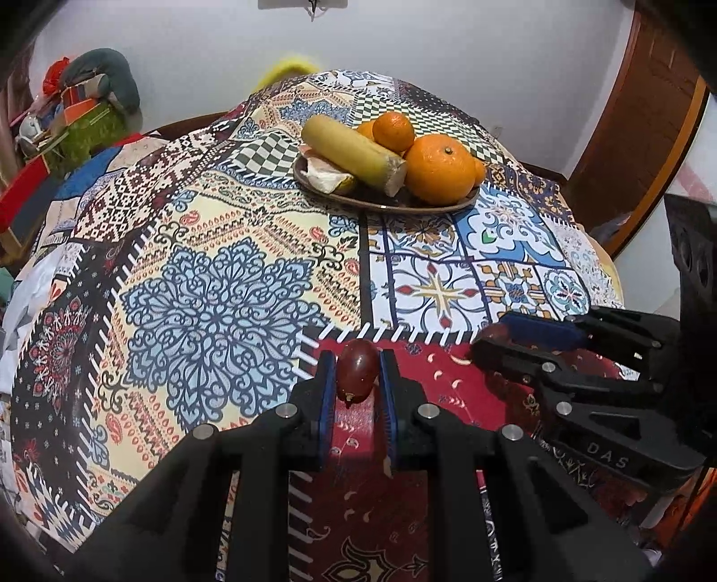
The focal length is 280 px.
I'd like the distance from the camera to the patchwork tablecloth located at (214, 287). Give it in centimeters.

About 16.0 cm.

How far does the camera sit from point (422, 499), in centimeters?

About 9.6 cm.

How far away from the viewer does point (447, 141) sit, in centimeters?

About 20.3 cm.

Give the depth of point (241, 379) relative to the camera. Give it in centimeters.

About 12.7 cm.

